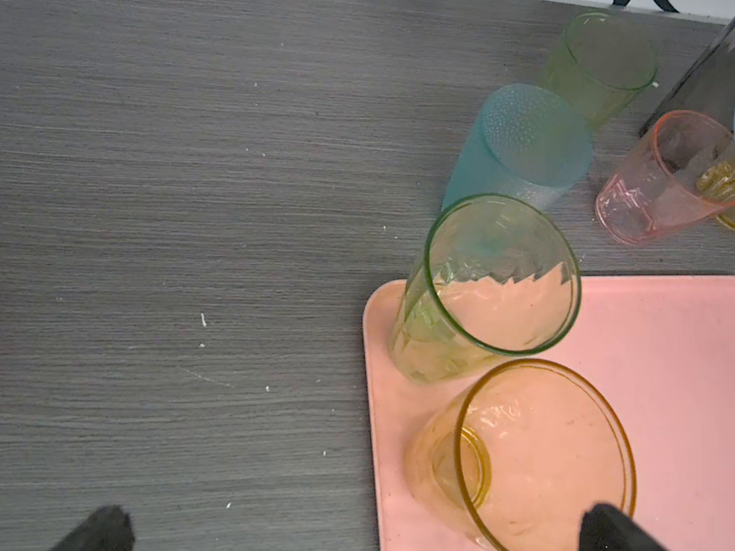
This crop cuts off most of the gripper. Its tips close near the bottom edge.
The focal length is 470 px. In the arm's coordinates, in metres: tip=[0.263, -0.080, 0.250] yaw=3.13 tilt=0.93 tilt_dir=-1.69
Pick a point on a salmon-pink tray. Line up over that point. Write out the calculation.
Salmon-pink tray: at (686, 348)
Where the gripper would land: (291, 522)
Offset right in the image ≈ 0.329 m
Offset up in the image ≈ 0.122 m
Image right, in the arm's axes = (cos(yaw), sin(yaw)) = (cos(3.13), sin(3.13)) = (-1.000, 0.012)
Image up, in the arm's axes = (-sin(yaw), cos(yaw)) = (-0.012, -1.000)
Move = offset right * image right + offset up * image up = 0.329 * (-1.000, 0.012) + 0.122 * (-0.012, -1.000) = (-0.330, -0.118) m
Target = tip + move = (0.263, -0.080) + (-0.330, -0.118) = (-0.067, -0.198) m
Distance to move = sqrt((-0.330)^2 + (-0.118)^2) = 0.350 m
Lined up to begin with (within 0.02 m)? 0.350 >= 0.02, so no
